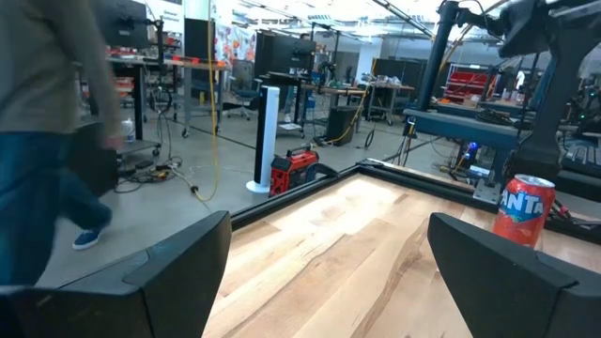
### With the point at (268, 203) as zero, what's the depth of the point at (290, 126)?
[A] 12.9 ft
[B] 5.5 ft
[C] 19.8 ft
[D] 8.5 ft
[A] 12.9 ft

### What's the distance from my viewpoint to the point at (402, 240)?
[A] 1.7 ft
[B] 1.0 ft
[A] 1.7 ft

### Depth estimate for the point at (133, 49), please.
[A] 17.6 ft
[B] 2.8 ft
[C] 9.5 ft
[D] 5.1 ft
[C] 9.5 ft

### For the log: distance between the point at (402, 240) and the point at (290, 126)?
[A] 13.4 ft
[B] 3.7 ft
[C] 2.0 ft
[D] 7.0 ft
[A] 13.4 ft

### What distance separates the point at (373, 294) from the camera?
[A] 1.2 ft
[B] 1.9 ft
[A] 1.2 ft

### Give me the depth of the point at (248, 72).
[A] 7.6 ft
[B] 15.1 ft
[B] 15.1 ft

